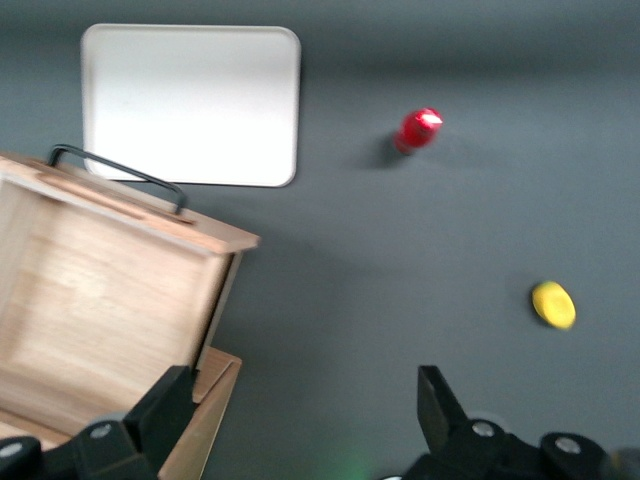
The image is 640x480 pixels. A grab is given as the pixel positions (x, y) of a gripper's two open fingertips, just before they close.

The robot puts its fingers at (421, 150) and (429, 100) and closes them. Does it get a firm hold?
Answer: Yes

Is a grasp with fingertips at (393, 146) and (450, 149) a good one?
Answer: No

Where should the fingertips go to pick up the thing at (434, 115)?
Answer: [[395, 126], [452, 130]]

